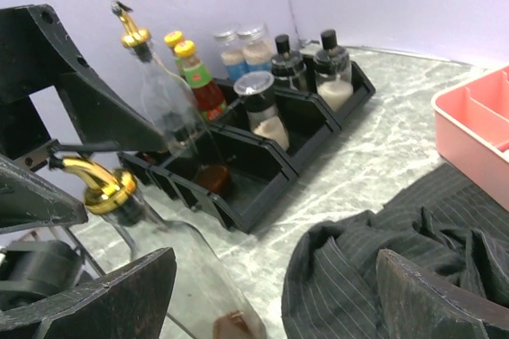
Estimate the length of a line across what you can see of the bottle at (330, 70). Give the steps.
Real size ≈ 5.9 cm
Edges: (316, 72), (351, 68)
Size in the image = √((351 - 316)² + (72 - 68)²) = 35 px
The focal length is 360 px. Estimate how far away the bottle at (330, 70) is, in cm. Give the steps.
Depth = focal length · real size / size in the image = 360 · 5.9 / 35 = 60.7 cm
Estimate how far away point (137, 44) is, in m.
0.41
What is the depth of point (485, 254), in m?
0.28
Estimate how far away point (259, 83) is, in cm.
53.2
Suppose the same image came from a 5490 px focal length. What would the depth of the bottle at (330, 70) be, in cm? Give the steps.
Depth = focal length · real size / size in the image = 5490 · 5.9 / 35 = 925.5 cm
